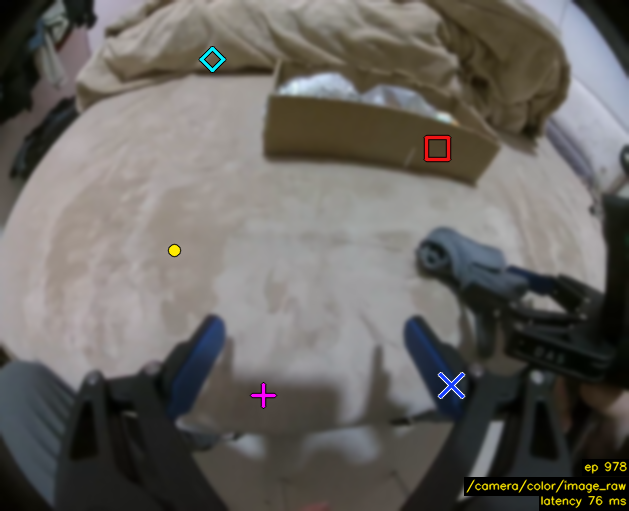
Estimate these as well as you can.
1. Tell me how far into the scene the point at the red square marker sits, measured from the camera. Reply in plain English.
I'd estimate 20.2 centimetres.
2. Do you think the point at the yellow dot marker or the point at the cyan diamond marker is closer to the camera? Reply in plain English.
I'd say the point at the yellow dot marker.
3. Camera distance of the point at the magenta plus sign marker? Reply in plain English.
That's 12.9 centimetres.
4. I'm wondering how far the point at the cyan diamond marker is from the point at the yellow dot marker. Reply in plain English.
Around 38.5 centimetres, point to point.
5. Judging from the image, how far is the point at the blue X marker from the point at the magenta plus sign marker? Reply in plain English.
Best guess: 10.9 centimetres.
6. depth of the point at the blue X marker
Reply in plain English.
About 6.5 centimetres.
